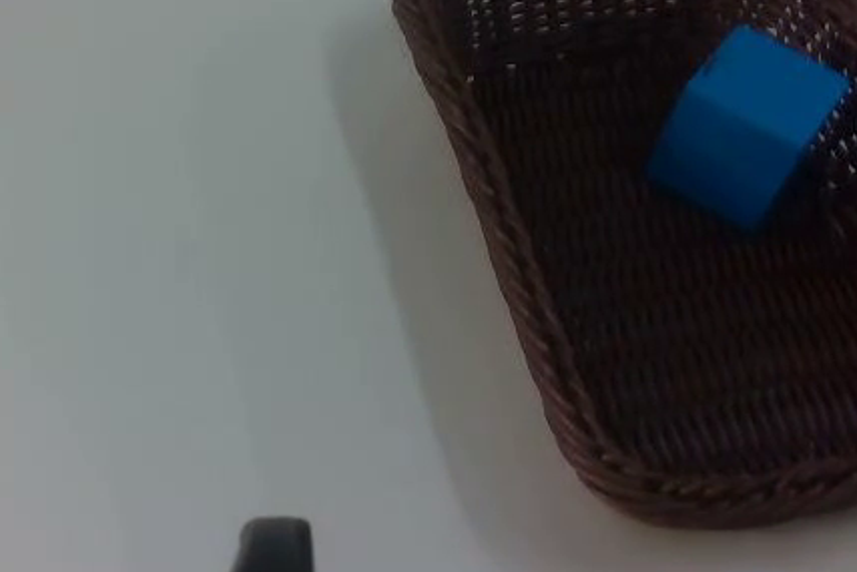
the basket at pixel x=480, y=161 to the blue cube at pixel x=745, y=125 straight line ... 10 cm.
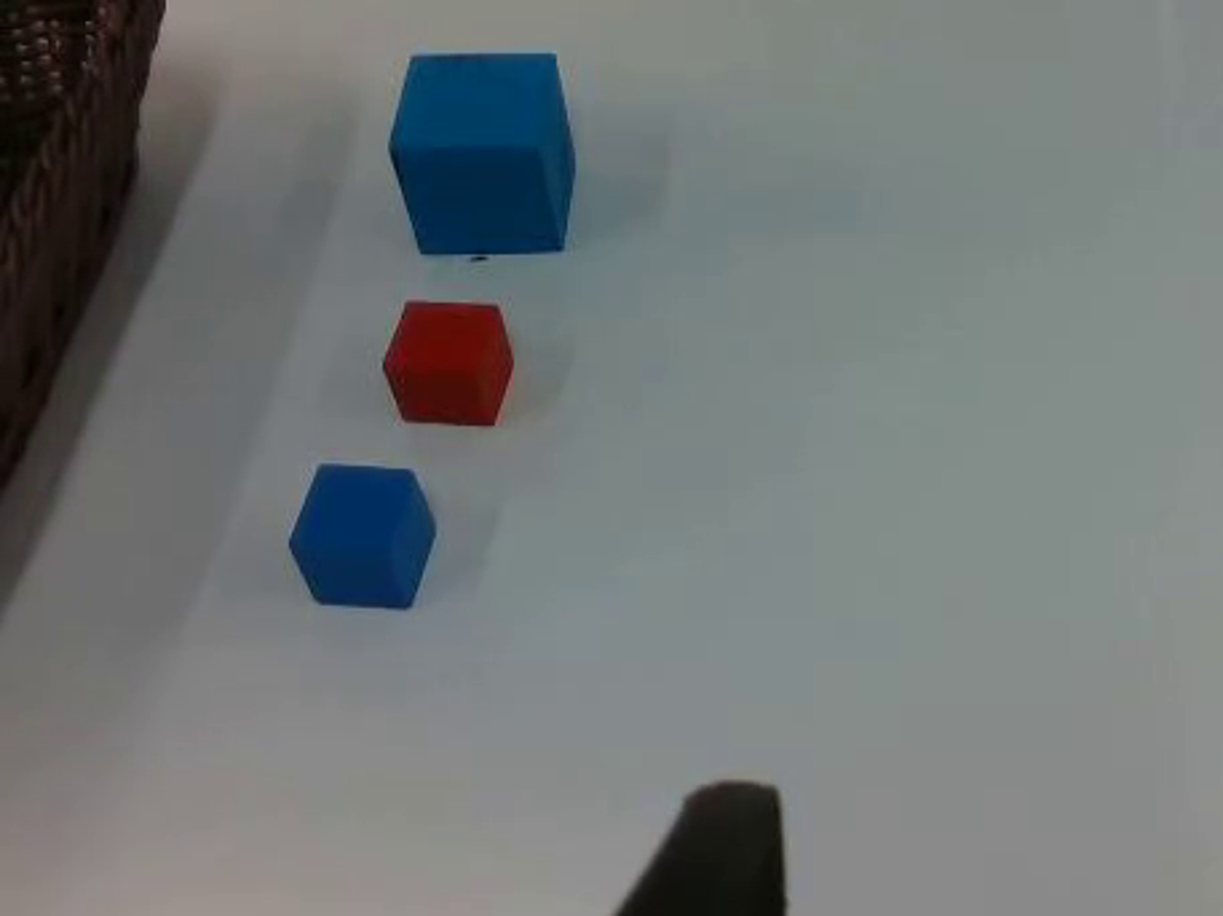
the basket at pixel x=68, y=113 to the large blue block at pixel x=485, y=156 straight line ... 13 cm.
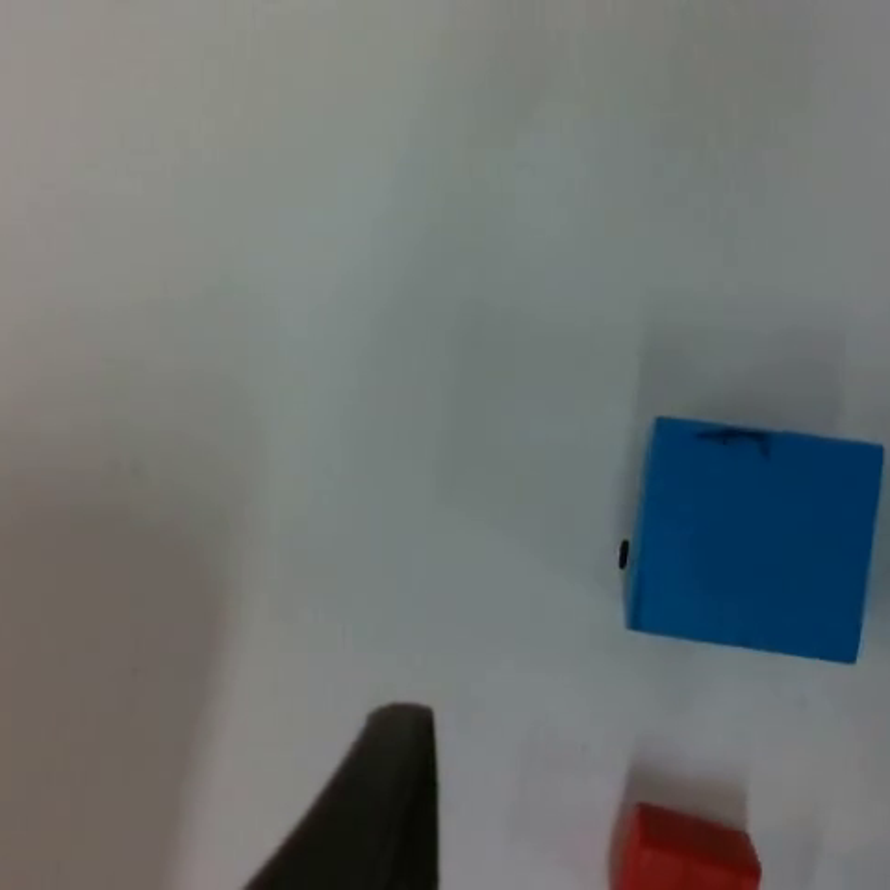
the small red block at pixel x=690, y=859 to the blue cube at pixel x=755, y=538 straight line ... 8 cm.
